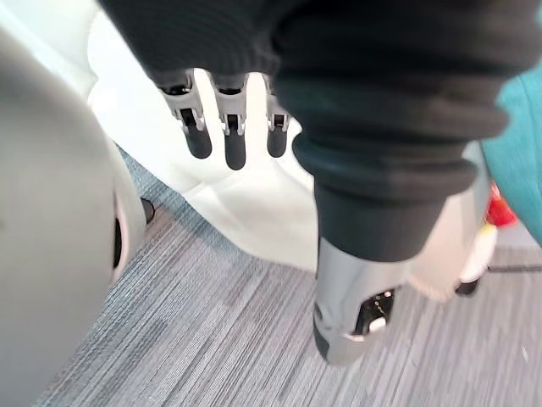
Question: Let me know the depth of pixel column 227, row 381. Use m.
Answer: Depth: 0.610 m.

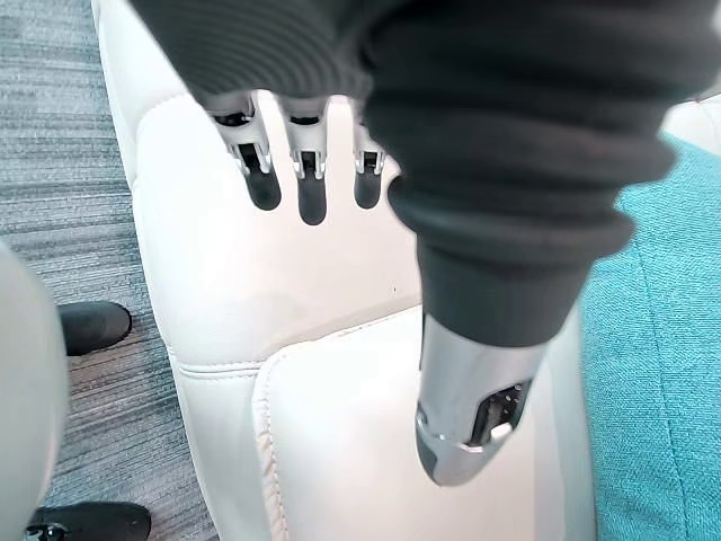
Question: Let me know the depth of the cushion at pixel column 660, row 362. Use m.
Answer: Depth: 0.204 m.

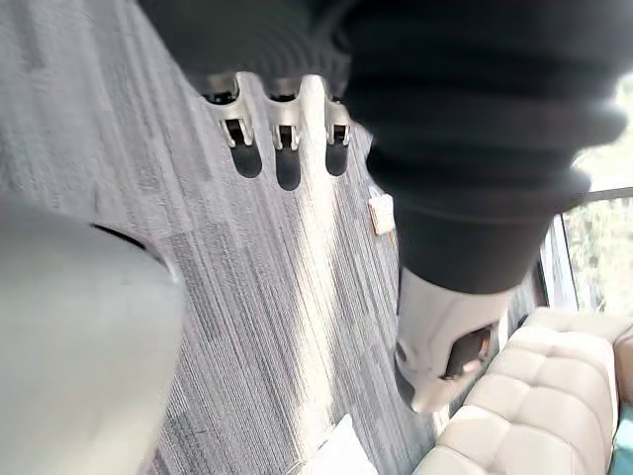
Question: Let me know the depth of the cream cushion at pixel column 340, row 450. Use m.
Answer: Depth: 0.774 m.

